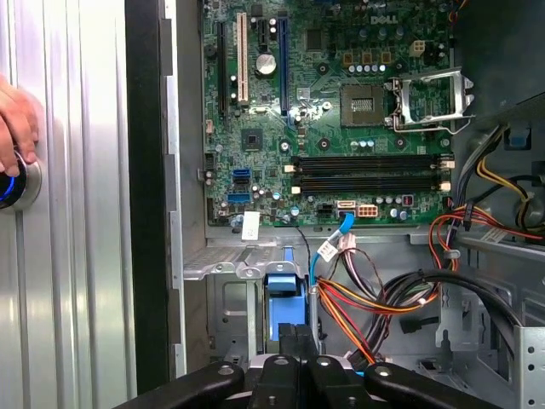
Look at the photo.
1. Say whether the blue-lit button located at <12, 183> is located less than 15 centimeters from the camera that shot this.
No.
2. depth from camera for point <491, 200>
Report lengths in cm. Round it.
34 centimeters.
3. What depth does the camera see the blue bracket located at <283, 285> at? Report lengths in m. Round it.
0.19 meters.
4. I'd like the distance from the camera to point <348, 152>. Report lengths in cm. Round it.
33 centimeters.
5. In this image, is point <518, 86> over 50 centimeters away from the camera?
No.
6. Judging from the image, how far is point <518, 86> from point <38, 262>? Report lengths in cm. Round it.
48 centimeters.
